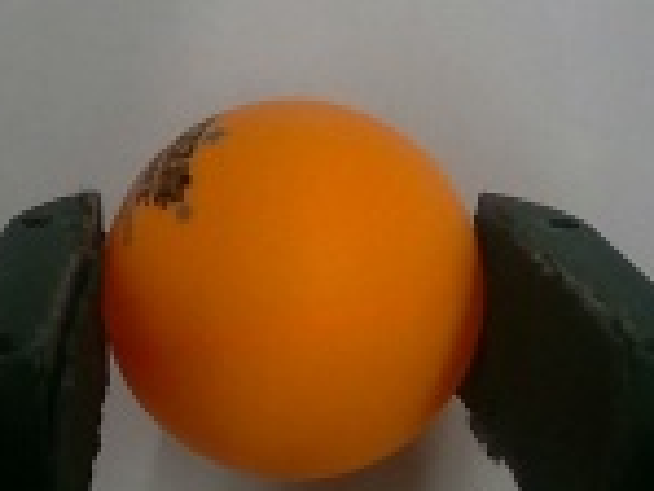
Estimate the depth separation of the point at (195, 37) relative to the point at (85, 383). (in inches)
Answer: 2.1
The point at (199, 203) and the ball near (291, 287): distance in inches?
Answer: 0.4
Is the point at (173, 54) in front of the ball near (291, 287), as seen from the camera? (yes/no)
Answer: No.
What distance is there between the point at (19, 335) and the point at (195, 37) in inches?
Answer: 3.0
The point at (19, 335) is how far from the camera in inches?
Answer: 2.7
